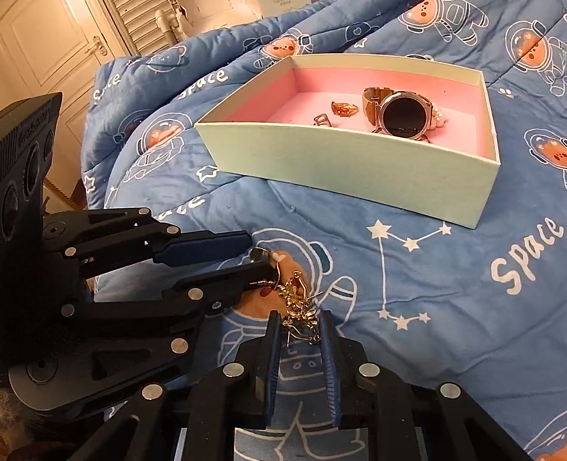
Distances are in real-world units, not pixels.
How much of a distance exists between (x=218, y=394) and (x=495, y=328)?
121mm

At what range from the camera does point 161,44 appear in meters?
1.029

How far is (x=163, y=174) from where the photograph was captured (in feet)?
0.768

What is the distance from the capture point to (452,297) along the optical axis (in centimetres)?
10.8

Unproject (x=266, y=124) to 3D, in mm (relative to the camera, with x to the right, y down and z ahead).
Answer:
(-11, -64, 152)

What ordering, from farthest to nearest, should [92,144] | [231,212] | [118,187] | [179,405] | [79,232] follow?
[92,144], [118,187], [231,212], [79,232], [179,405]

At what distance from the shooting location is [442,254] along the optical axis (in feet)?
0.404

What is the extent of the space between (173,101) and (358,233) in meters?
0.320

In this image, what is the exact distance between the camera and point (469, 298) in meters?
0.105

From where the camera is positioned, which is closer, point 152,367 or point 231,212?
point 152,367

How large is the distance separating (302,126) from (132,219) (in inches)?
4.42

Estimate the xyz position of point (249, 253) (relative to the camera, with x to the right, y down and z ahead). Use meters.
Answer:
(-0.020, 0.014, 0.159)

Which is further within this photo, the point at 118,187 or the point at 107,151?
the point at 107,151

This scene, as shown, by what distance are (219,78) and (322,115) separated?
182 millimetres

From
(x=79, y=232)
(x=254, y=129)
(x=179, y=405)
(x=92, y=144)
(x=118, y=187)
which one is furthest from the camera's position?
(x=92, y=144)

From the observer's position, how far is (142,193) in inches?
8.88

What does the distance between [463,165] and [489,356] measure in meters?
0.090

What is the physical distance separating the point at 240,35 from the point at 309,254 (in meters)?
0.334

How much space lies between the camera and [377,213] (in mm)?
151

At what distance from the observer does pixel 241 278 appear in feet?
0.447

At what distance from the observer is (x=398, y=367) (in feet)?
0.319

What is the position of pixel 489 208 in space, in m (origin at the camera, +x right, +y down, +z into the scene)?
(0.126, -0.016, 0.130)

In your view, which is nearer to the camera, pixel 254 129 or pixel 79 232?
pixel 79 232
